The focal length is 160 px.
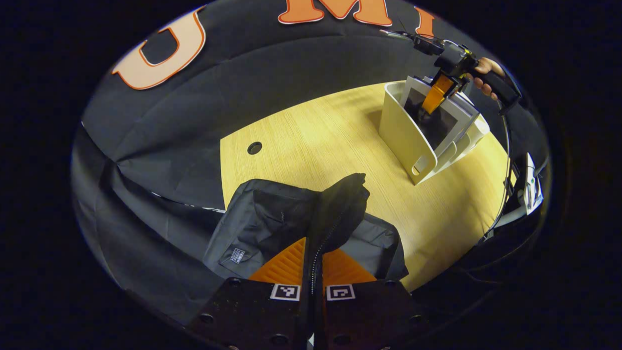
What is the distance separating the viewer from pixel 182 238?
37.6cm

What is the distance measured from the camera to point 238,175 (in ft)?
1.679

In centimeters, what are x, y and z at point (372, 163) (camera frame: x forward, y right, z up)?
(45.1, 18.3, 3.9)

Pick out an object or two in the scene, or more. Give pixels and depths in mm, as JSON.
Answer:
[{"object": "dark schoolbag", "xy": [269, 225], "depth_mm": 352}, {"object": "pale wood counter", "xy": [314, 140], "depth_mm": 523}, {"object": "white bookshelf", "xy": [404, 128], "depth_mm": 348}]

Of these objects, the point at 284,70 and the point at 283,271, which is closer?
the point at 283,271

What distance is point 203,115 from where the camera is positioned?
43.6cm

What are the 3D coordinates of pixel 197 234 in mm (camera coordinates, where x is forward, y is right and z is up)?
(438, -417, -243)

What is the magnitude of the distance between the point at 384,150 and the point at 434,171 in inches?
7.32

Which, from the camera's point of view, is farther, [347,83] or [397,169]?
[347,83]

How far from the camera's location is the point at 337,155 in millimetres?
483

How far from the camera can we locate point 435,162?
27.9 centimetres

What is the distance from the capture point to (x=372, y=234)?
0.298m

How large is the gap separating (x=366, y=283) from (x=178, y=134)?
70.8 centimetres

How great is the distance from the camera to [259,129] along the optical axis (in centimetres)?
59.3

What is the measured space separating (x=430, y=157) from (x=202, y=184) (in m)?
0.973

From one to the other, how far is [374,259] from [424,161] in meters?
0.286

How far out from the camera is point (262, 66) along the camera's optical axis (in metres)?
0.366

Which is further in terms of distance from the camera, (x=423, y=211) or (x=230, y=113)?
(x=230, y=113)
